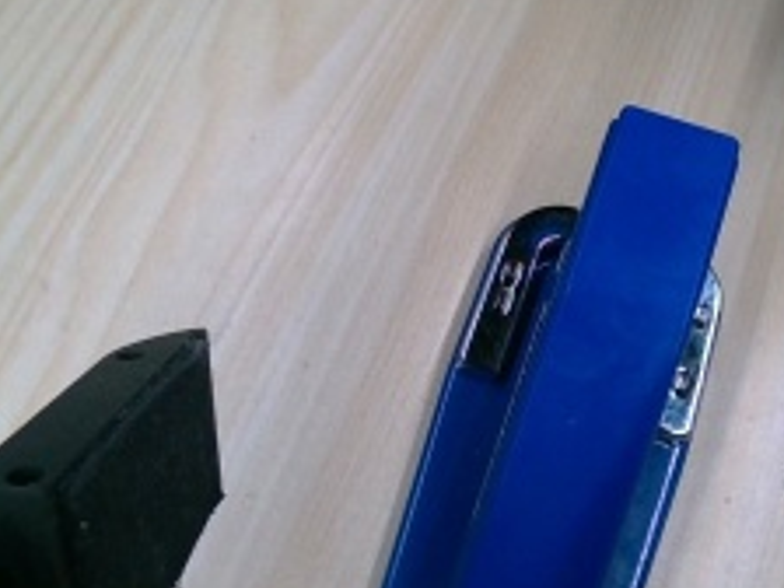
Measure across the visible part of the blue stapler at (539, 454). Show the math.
Physical size ~ 5.5 cm
Opposite edges: (430, 421), (668, 493)
Size in the image = sqrt((668 - 430)**2 + (493 - 421)**2) = 249 px
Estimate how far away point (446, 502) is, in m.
0.166
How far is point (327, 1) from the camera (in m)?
0.221
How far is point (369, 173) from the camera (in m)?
0.201
